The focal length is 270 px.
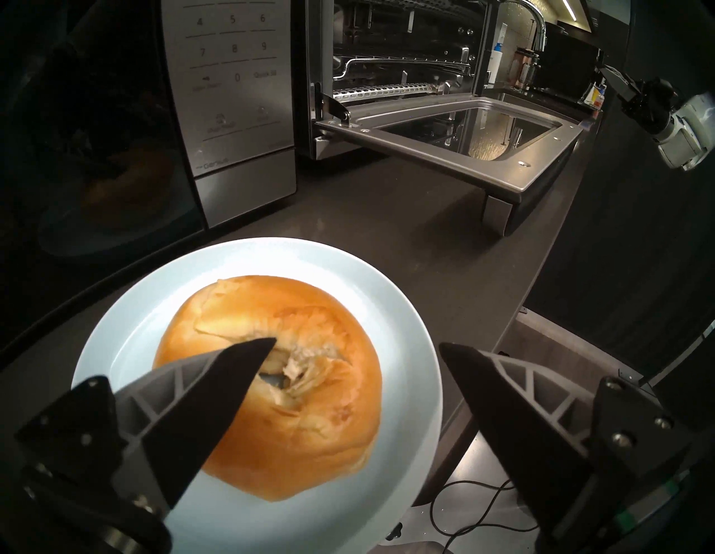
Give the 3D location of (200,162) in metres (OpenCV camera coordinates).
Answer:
(-0.101, -0.073, 0.166)

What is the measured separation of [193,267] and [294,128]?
0.130 metres

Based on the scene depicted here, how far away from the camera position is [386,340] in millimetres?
151

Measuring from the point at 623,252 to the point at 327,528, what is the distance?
4.297 ft

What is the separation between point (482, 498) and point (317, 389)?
3.058 feet

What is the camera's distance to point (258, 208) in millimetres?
221

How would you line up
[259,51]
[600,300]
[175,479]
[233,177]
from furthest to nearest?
[600,300] → [233,177] → [259,51] → [175,479]

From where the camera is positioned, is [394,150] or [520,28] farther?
[520,28]

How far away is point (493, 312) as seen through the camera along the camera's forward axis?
18.4cm

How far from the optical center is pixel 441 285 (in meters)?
0.197

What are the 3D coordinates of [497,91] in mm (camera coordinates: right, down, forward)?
(667, -859, 1133)

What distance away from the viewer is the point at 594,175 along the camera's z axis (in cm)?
80.8

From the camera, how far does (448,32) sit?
0.386 metres

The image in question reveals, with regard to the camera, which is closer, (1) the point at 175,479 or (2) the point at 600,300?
(1) the point at 175,479

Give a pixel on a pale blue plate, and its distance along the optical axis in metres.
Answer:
[406,329], 0.154 metres

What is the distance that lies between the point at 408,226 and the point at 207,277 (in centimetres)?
16.7

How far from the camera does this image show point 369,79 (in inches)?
14.96

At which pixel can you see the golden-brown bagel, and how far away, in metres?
(310, 320), 0.108 metres

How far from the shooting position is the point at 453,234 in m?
0.243
